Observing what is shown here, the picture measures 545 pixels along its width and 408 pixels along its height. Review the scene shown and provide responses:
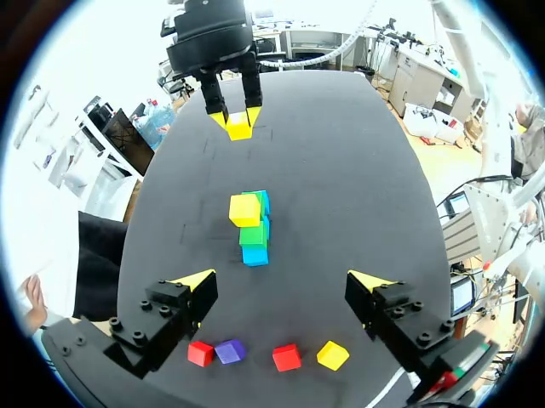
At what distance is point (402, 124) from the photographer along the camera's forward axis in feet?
4.611

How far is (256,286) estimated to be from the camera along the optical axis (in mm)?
244

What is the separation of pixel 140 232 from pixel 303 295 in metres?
0.350

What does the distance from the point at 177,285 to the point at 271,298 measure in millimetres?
192

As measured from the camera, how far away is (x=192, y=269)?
0.858 feet

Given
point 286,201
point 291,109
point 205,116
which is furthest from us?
point 205,116

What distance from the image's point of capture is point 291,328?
212 mm

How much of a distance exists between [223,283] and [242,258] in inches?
1.98

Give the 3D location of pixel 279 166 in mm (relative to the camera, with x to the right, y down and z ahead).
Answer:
(-2, -79, 335)

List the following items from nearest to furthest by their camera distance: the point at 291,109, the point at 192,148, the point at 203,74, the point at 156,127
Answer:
the point at 203,74 → the point at 192,148 → the point at 291,109 → the point at 156,127

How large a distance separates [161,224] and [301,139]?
344mm

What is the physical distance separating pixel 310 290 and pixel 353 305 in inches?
6.37

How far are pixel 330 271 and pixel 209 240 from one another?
20.0 cm

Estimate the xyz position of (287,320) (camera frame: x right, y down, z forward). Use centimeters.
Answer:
(1.0, 16.1, 21.8)

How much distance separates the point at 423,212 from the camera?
26.3 centimetres

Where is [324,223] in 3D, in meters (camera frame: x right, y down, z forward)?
(0.069, 0.025, 0.278)

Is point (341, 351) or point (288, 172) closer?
point (341, 351)

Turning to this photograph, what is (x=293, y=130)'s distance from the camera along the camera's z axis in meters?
0.378

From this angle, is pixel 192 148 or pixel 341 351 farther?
pixel 192 148

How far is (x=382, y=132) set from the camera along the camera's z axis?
0.359 m

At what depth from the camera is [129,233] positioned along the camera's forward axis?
30.2 centimetres

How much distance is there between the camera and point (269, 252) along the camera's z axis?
0.873 ft

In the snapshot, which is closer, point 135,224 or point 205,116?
point 135,224
